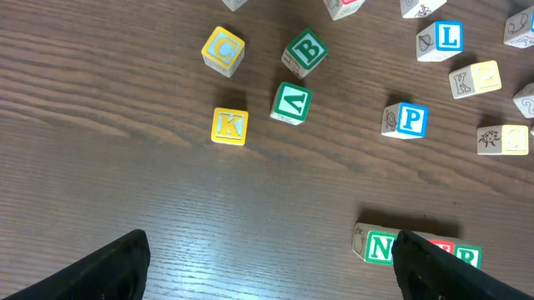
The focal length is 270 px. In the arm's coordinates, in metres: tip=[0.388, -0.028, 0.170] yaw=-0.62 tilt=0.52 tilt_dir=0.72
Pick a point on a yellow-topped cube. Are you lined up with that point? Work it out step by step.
Yellow-topped cube: pixel (230, 119)
Where the gripper would land: (244, 193)
Offset right in the picture ≈ -0.014 m
Offset up in the picture ≈ 0.068 m
Picture right, in the arm's axes = (cos(yaw), sin(yaw)) = (cos(-0.62), sin(-0.62)) = (0.814, -0.581)
Picture up, in the arm's axes = (-sin(yaw), cos(yaw)) = (0.581, 0.814)
Move = offset right · picture right + offset up · picture up = -0.014 · (0.814, -0.581) + 0.068 · (0.581, 0.814) = (0.028, 0.063) m
Target = tip + move = (0.388, -0.028) + (0.028, 0.063) = (0.416, 0.035) m
Distance to move = √(0.028² + 0.063²) = 0.069 m
Lined up (within 0.02 m)? 0.069 ≥ 0.02, so no
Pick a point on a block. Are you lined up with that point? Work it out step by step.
Block: pixel (223, 50)
Where the gripper would land: (244, 193)
Offset right in the picture ≈ -0.022 m
Offset up in the picture ≈ 0.131 m
Picture right, in the arm's axes = (cos(yaw), sin(yaw)) = (cos(-0.62), sin(-0.62)) = (0.814, -0.581)
Picture up, in the arm's axes = (-sin(yaw), cos(yaw)) = (0.581, 0.814)
Move = offset right · picture right + offset up · picture up = -0.022 · (0.814, -0.581) + 0.131 · (0.581, 0.814) = (0.058, 0.119) m
Target = tip + move = (0.388, -0.028) + (0.058, 0.119) = (0.446, 0.091) m
Distance to move = √(0.058² + 0.119²) = 0.132 m
Lined up (within 0.02 m)? 0.132 ≥ 0.02, so no
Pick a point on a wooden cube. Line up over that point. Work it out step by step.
Wooden cube: pixel (473, 80)
Where the gripper would land: (244, 193)
Offset right in the picture ≈ 0.226 m
Offset up in the picture ≈ 0.114 m
Picture right, in the arm's axes = (cos(yaw), sin(yaw)) = (cos(-0.62), sin(-0.62)) = (0.814, -0.581)
Picture up, in the arm's axes = (-sin(yaw), cos(yaw)) = (0.581, 0.814)
Move = offset right · picture right + offset up · picture up = 0.226 · (0.814, -0.581) + 0.114 · (0.581, 0.814) = (0.250, -0.039) m
Target = tip + move = (0.388, -0.028) + (0.250, -0.039) = (0.638, -0.067) m
Distance to move = √(0.250² + (-0.039)²) = 0.253 m
Lined up before the move (within 0.02 m)? 0.253 ≥ 0.02, so no
